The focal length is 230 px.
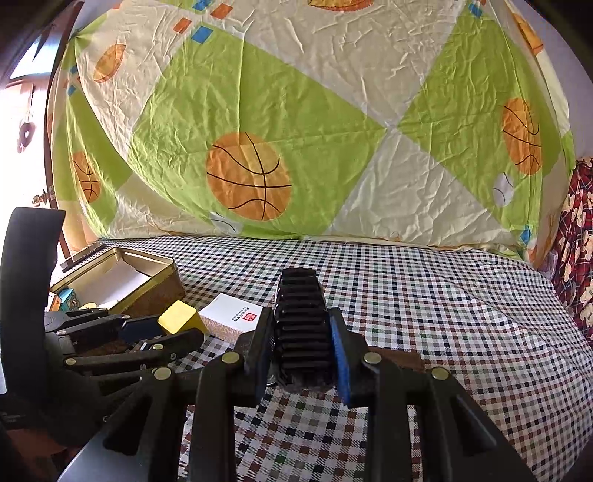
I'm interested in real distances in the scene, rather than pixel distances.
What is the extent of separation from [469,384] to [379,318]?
126mm

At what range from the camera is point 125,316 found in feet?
0.46

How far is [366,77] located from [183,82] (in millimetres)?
320

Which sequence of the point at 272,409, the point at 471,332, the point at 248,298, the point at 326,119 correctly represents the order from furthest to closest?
the point at 326,119 > the point at 248,298 > the point at 471,332 > the point at 272,409

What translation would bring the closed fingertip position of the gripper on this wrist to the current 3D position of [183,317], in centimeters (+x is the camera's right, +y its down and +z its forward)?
(-9.0, 1.1, 2.5)

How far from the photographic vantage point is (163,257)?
0.888 ft

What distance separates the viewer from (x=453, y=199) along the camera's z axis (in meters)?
0.32

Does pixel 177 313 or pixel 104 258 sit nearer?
pixel 177 313

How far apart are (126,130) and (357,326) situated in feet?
1.86

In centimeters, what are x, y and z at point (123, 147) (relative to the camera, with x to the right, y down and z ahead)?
(-39.7, -24.4, 35.5)

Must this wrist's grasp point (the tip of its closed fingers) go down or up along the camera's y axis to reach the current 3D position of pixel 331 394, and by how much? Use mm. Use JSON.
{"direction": "down", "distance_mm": 75}

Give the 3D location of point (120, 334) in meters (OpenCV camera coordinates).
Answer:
(-0.133, 0.059, 0.123)

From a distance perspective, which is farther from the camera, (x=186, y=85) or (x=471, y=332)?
(x=186, y=85)

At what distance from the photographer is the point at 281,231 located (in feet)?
1.33

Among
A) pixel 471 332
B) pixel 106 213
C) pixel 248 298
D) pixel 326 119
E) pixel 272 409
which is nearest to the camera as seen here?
pixel 272 409

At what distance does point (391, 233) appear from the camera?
374 millimetres

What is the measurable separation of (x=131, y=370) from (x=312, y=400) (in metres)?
0.13

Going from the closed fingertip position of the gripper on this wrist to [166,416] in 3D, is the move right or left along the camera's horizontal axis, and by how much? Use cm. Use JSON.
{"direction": "left", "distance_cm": 4.1}

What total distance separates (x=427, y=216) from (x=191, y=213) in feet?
1.48

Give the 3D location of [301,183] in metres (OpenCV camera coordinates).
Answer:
(0.004, -0.115, 0.354)

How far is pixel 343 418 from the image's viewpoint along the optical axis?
13.6 centimetres

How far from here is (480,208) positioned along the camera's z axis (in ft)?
1.03

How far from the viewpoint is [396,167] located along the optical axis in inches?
12.55

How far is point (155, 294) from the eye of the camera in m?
0.23

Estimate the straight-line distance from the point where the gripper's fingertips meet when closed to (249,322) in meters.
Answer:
0.09

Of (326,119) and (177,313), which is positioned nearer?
(177,313)

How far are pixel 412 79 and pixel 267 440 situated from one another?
0.47 meters
